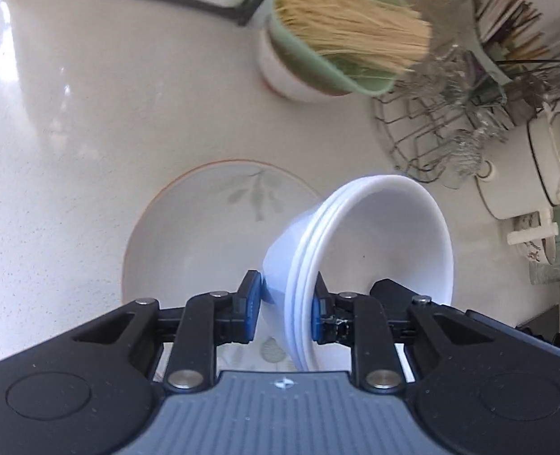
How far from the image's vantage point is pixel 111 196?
0.789 feet

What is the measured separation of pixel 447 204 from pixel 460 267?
101 millimetres

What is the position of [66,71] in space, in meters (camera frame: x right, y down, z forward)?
(-0.189, -0.133, 0.229)

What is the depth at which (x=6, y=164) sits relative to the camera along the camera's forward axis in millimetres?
195

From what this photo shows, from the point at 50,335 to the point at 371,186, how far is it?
0.24 meters

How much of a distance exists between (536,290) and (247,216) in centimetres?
83.0

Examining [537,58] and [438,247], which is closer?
[438,247]

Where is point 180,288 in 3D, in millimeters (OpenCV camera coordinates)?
(-75, 47, 246)

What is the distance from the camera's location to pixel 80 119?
234 millimetres

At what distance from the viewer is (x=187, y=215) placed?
246 mm

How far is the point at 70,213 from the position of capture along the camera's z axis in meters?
0.22

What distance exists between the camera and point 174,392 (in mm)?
59

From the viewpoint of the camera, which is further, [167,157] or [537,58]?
[537,58]

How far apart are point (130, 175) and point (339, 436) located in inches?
9.96

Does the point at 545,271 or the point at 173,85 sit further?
the point at 545,271

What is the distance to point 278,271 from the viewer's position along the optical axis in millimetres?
135

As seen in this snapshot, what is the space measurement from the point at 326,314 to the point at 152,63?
280 mm

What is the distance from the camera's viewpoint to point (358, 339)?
0.261ft

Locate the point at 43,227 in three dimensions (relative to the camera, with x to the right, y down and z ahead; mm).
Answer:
(-177, 4, 207)

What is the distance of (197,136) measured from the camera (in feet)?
0.95

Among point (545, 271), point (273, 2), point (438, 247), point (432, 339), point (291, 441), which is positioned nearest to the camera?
point (291, 441)

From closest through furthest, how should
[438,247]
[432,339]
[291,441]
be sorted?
[291,441] → [432,339] → [438,247]

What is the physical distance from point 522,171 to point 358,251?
473 mm
